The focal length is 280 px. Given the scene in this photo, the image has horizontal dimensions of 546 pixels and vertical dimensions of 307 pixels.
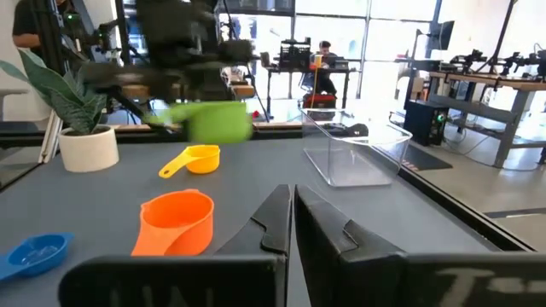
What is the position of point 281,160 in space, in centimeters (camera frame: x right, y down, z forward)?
(2.1, 1.4, 67.1)

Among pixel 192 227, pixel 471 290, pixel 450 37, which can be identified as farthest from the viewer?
pixel 450 37

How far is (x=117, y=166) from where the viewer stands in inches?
23.73

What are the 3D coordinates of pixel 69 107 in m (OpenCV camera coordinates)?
(-0.405, -0.094, 0.550)

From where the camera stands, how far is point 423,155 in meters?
3.309

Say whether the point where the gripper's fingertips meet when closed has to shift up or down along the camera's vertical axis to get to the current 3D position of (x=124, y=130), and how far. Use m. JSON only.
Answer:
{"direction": "up", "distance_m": 0.085}

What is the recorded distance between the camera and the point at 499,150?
3.106 m

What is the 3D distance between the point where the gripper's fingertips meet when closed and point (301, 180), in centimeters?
47.0

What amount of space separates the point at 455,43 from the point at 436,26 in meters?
0.369

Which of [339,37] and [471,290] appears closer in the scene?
[471,290]

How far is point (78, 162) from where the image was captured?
0.568 metres

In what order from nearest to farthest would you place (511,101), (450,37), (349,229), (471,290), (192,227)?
(471,290), (349,229), (192,227), (511,101), (450,37)

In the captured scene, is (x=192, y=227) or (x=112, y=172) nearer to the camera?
(x=192, y=227)

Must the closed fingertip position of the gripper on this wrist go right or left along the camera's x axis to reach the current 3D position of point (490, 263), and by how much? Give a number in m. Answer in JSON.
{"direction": "right", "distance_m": 0.018}

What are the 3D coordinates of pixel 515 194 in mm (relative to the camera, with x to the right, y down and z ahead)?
(2196, 362, 2485)

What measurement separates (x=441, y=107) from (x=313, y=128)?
3.521m

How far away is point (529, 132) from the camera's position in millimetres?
3390

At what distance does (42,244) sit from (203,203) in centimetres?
20.0

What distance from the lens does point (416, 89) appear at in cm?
425.4

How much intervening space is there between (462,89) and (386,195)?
4089 millimetres

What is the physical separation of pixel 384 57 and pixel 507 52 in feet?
5.233

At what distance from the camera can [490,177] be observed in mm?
2796

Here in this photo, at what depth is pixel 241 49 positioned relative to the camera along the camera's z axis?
11.87 inches

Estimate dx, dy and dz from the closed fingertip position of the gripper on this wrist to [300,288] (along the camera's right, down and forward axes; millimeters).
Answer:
(20, 124, 186)

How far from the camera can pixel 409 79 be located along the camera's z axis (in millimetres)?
4226

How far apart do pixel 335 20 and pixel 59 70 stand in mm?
4452

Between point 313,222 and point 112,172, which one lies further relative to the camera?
point 112,172
